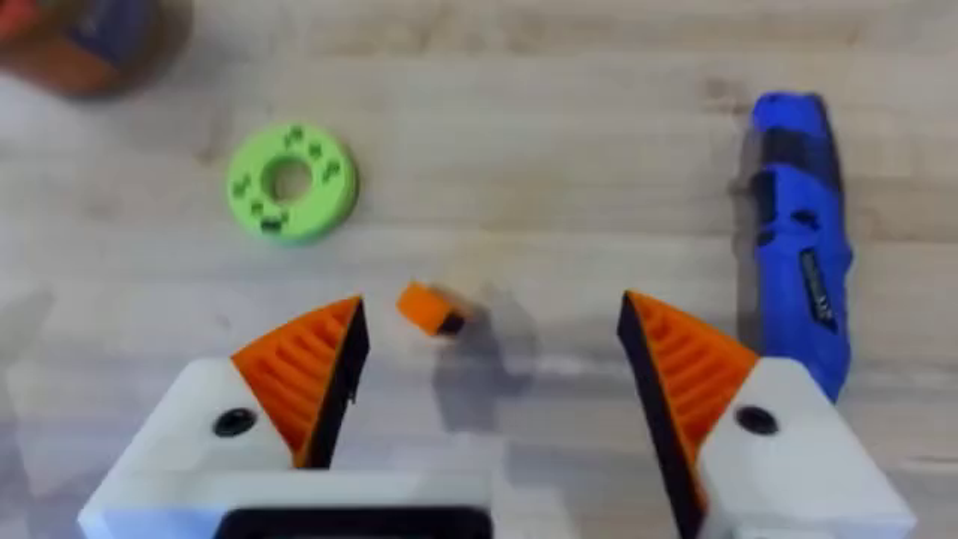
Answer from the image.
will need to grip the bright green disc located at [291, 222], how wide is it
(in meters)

About 0.090 meters.

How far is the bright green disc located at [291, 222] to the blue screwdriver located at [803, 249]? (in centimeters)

About 32.9 centimeters apart.

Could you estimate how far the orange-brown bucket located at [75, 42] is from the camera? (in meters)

About 0.359 meters from the camera.

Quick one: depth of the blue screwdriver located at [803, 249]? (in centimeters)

32.8 centimeters or so.

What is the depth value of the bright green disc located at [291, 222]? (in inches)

Its depth is about 14.8 inches.

